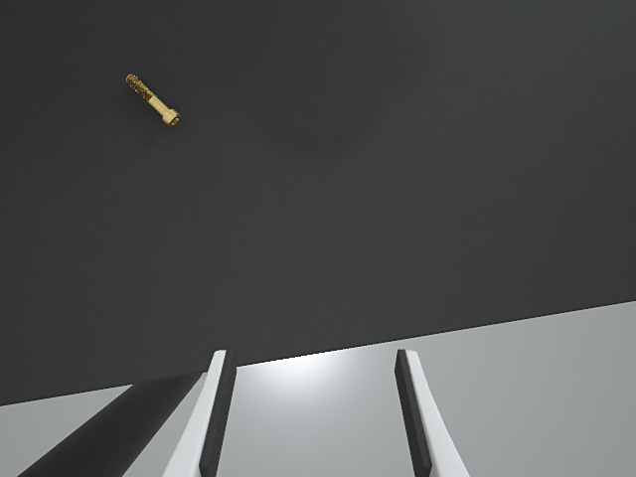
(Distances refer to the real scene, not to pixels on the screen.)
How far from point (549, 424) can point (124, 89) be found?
117.7cm

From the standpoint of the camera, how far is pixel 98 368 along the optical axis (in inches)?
11.57

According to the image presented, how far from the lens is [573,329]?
104.0 centimetres

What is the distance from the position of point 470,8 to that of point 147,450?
1089 millimetres

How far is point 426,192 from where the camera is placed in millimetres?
310

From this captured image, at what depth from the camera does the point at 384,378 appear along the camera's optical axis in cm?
101.2

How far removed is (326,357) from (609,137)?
809mm

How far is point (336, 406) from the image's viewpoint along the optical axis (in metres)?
1.004

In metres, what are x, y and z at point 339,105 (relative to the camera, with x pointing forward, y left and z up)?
(0.309, -0.016, 0.100)

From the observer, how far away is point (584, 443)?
1.030m

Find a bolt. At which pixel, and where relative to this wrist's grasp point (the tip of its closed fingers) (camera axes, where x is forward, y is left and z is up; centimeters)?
[154, 101], offset (17.0, 11.6, 13.4)

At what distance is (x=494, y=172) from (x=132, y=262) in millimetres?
279

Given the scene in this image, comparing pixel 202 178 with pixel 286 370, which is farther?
pixel 286 370

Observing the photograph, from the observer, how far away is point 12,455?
0.964 m

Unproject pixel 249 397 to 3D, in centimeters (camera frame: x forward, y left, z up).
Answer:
(99.5, 16.6, -38.6)

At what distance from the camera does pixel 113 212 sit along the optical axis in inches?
11.75

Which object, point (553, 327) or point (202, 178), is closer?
point (202, 178)
